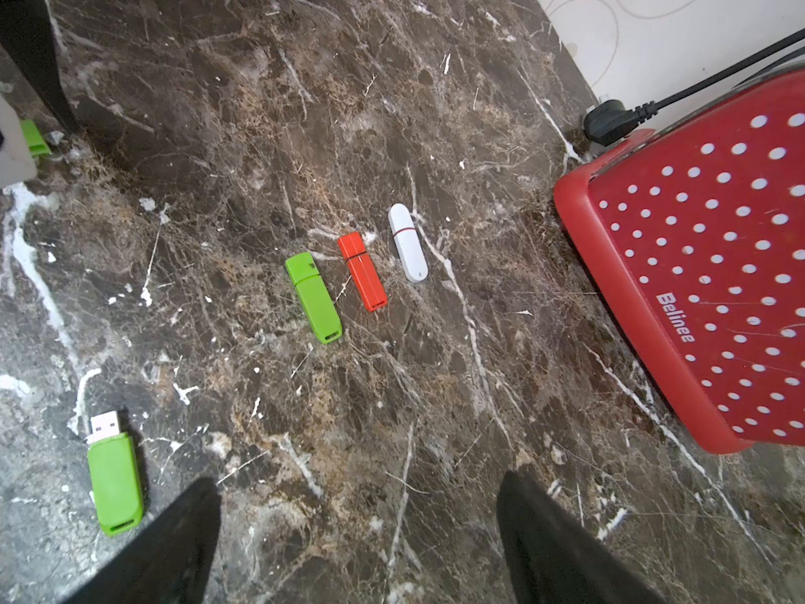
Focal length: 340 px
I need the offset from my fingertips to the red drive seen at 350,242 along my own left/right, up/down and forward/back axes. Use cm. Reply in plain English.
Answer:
Estimate: 1.0 cm left, 1.3 cm up and 17.6 cm forward.
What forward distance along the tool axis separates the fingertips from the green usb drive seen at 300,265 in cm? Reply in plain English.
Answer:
Roughly 15.2 cm ahead of the tips.
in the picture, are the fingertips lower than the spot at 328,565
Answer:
No.
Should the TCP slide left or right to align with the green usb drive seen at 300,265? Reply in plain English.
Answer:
The answer is left.
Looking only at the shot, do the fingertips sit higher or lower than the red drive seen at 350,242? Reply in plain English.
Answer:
The fingertips are lower in the shot.
